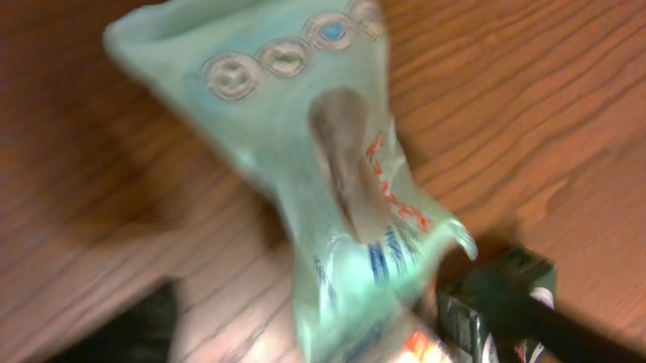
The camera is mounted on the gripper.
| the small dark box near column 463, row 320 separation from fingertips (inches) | 4.3 |
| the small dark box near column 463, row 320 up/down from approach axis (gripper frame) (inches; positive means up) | -2.5 |
